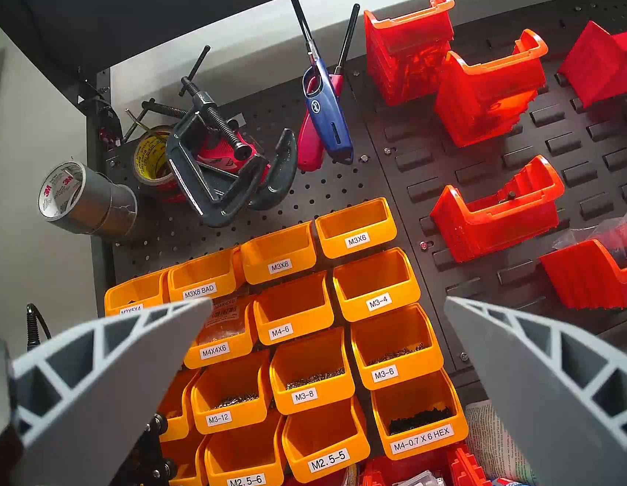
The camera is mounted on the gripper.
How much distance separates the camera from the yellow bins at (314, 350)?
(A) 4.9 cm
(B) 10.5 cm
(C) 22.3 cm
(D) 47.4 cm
D
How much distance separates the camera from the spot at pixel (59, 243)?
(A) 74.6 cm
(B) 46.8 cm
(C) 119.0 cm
A
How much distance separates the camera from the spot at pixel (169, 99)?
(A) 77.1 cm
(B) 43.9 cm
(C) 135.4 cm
A
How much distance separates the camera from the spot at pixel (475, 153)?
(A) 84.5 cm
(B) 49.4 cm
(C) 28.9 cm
B
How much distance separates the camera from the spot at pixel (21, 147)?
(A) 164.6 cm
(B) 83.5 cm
B
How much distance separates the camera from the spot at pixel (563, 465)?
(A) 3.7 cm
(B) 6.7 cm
B
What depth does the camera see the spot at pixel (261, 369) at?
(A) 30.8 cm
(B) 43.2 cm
B
